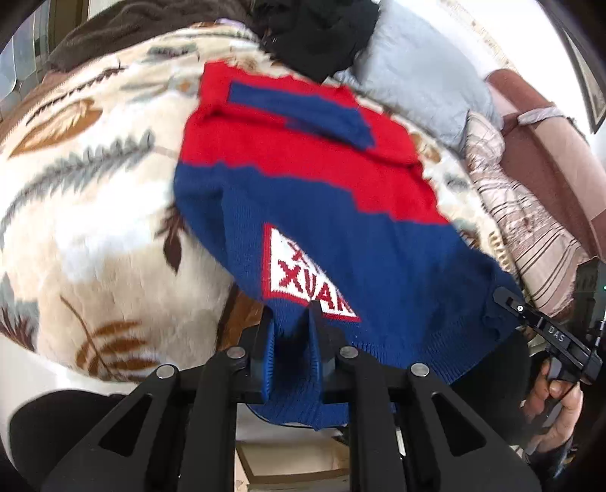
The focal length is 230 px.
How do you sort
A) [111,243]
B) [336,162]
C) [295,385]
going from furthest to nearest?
[336,162], [111,243], [295,385]

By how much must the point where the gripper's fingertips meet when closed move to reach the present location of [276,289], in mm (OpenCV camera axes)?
(-7, -15, -22)

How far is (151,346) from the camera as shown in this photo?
13.9 cm

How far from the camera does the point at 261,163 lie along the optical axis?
0.764 ft

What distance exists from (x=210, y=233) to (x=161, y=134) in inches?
5.71

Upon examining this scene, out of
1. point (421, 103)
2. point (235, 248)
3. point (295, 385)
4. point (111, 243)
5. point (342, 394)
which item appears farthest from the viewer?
point (421, 103)

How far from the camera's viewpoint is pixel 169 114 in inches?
8.47

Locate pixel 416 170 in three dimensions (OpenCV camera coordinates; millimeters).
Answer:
(216, -133, 349)

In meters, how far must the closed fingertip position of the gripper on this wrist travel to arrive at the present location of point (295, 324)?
0.028

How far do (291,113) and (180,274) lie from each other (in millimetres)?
248

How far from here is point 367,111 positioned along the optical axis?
373mm

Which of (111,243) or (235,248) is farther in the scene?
(111,243)

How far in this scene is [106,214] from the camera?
15.5cm

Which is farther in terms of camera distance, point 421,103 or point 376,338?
point 421,103

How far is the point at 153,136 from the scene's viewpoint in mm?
200

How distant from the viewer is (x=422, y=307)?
0.728 ft

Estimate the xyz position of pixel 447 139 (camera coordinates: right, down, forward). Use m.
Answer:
(0.504, -0.349, 0.572)

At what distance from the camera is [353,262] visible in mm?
219

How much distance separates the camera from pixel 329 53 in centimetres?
39.7

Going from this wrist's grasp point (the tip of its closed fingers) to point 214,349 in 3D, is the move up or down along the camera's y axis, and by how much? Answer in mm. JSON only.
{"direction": "down", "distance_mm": 42}

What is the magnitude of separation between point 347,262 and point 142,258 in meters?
0.180

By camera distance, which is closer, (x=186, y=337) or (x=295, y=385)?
(x=295, y=385)

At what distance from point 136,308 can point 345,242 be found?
0.638 feet

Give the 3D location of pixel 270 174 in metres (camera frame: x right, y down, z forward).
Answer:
(-0.022, -0.074, 0.230)

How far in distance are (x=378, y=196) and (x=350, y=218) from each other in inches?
2.80

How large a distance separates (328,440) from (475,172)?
2.836 feet

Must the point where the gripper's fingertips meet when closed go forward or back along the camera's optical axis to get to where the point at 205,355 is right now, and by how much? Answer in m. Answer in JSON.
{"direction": "forward", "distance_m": 0.021}
